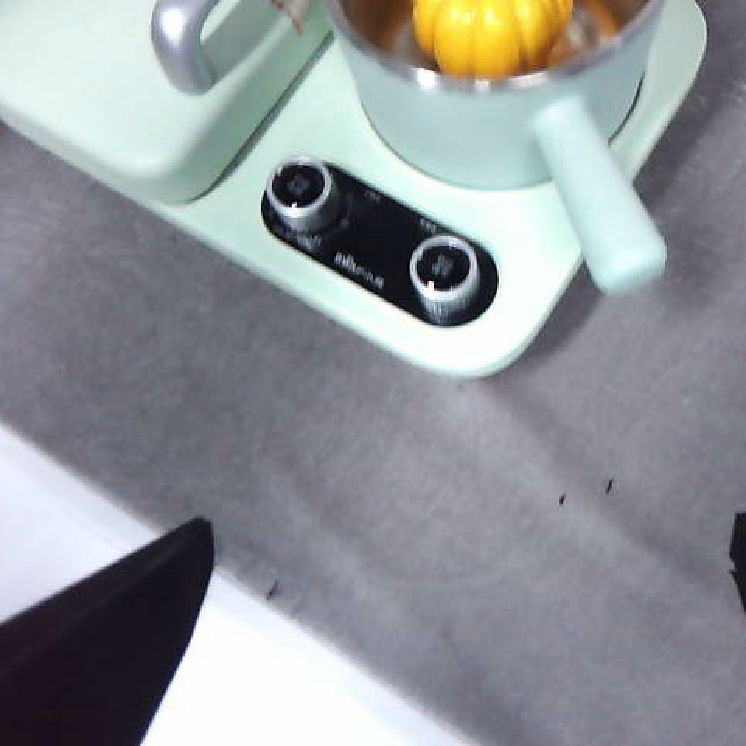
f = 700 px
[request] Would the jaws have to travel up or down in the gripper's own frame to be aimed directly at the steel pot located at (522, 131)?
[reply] Up.
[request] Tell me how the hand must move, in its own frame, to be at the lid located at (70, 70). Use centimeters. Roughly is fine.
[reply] 20 cm left / 9 cm up / 28 cm forward.
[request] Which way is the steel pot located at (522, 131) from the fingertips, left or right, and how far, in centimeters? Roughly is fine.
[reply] 2 cm right.
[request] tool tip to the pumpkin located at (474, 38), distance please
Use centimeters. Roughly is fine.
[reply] About 27 cm.
